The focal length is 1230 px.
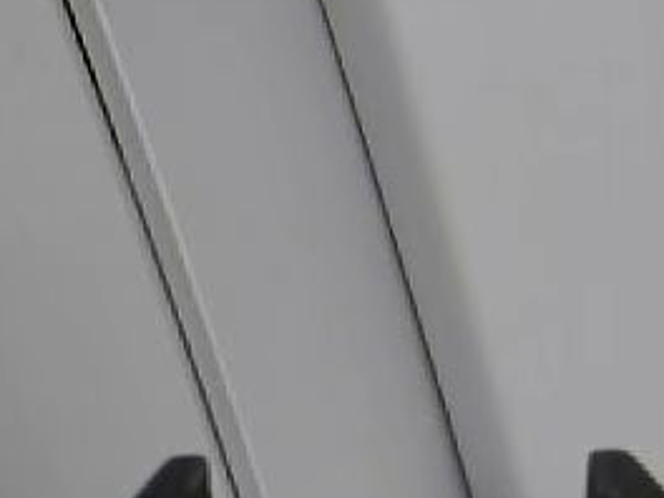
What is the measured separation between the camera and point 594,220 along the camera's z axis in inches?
26.69

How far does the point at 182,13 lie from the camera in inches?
30.27

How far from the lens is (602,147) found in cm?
65.1

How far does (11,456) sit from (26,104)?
21.3 cm

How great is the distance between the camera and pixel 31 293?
755 mm

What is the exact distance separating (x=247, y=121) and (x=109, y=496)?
255 millimetres

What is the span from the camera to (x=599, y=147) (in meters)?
0.65

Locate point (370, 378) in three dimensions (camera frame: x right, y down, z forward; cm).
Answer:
(2.8, 9.2, 86.8)

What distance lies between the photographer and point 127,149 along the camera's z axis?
765mm

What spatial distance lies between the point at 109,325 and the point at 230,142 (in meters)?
0.14

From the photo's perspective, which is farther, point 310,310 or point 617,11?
point 310,310

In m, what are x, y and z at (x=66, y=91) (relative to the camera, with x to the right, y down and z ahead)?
(-0.157, -0.093, 0.747)

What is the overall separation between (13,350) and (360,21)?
0.30 meters

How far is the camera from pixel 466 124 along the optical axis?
2.431ft

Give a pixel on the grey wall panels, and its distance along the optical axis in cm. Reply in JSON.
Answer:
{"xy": [599, 99], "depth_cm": 63.9}

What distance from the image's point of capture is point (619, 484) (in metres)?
0.11

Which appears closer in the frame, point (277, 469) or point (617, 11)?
point (617, 11)
